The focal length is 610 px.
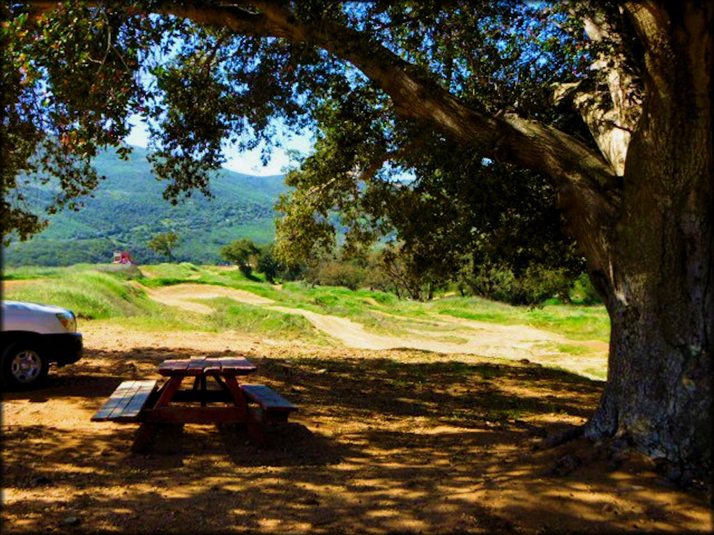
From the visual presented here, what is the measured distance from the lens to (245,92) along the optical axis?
34.6ft

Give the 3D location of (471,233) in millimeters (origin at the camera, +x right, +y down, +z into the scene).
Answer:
(1783, -529, 9578)

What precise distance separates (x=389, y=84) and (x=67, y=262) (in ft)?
126

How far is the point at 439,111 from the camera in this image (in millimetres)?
6875

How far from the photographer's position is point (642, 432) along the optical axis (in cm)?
478

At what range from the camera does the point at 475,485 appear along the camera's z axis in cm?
460

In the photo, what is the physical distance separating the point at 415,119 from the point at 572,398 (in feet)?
15.7

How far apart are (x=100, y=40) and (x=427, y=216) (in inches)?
220

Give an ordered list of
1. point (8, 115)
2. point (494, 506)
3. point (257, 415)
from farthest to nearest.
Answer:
point (8, 115)
point (257, 415)
point (494, 506)

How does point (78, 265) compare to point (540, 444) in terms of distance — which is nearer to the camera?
point (540, 444)

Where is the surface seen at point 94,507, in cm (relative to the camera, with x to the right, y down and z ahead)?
(-183, 167, 426)

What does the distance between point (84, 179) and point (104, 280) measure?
18284 millimetres

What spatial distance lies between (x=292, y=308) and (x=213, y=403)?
25546mm

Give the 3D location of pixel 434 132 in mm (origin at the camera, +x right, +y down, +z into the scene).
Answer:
(1044, -1828, 8297)

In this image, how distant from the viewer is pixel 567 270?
449 inches

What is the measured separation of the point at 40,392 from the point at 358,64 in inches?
226

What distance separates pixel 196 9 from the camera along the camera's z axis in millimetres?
6992

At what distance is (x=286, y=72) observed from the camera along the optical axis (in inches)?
402

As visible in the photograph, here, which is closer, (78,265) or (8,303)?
(8,303)

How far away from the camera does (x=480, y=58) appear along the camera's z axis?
924 centimetres

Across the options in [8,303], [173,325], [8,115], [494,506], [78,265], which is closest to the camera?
[494,506]

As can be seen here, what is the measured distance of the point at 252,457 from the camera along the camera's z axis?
19.6ft

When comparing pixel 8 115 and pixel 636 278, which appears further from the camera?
pixel 8 115
